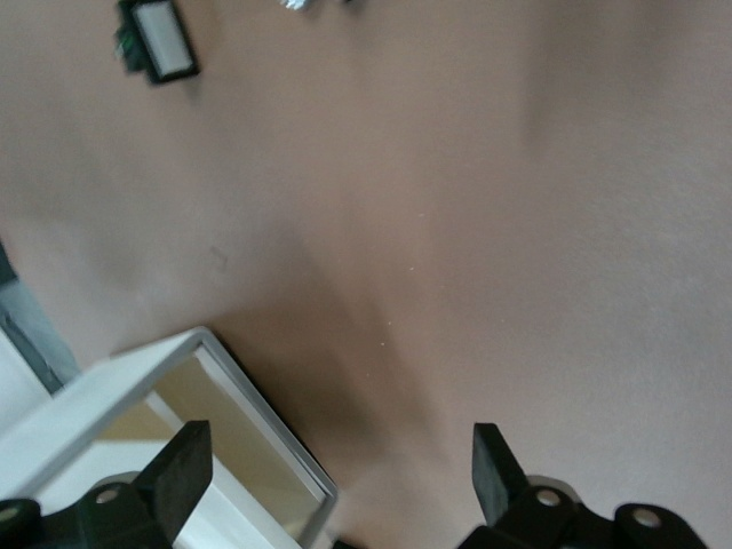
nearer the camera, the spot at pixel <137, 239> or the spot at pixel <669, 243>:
The spot at pixel <669, 243>
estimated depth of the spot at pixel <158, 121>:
13.6 in
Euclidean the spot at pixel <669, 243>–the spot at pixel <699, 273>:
0.9 in
